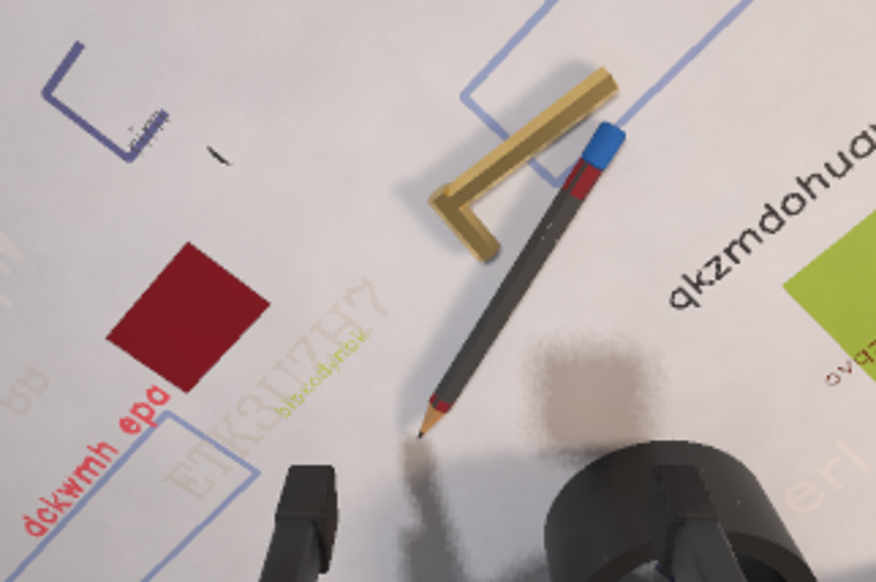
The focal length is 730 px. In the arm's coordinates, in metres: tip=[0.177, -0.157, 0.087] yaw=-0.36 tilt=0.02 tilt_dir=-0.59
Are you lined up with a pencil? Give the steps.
Pencil: at (526, 270)
Where the gripper would land: (470, 289)
Gap right in the image ≈ 0.018 m
Gap up in the image ≈ 0.011 m
Image right, in the arm's axes = (cos(yaw), sin(yaw)) = (cos(-0.36), sin(-0.36)) = (0.936, -0.352)
Image up, in the arm's axes = (-sin(yaw), cos(yaw)) = (0.352, 0.936)
Move = gap right × image right + gap up × image up = 0.018 × (0.936, -0.352) + 0.011 × (0.352, 0.936) = (0.021, 0.004) m
Target = tip + move = (0.177, -0.157) + (0.021, 0.004) = (0.198, -0.153) m
Distance to move = √(0.021² + 0.004²) = 0.021 m
Lined up (within 0.02 m)? 0.021 ≥ 0.02, so no
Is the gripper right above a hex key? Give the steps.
Hex key: at (512, 159)
Where the gripper would land: (470, 289)
Gap right in the image ≈ 0.012 m
Gap up in the image ≈ 0.050 m
Image right, in the arm's axes = (cos(yaw), sin(yaw)) = (cos(-0.36), sin(-0.36)) = (0.936, -0.352)
Image up, in the arm's axes = (-sin(yaw), cos(yaw)) = (0.352, 0.936)
Move = gap right × image right + gap up × image up = 0.012 × (0.936, -0.352) + 0.050 × (0.352, 0.936) = (0.029, 0.043) m
Target = tip + move = (0.177, -0.157) + (0.029, 0.043) = (0.206, -0.114) m
Distance to move = √(0.029² + 0.043²) = 0.052 m
Lined up (within 0.02 m)? 0.052 ≥ 0.02, so no
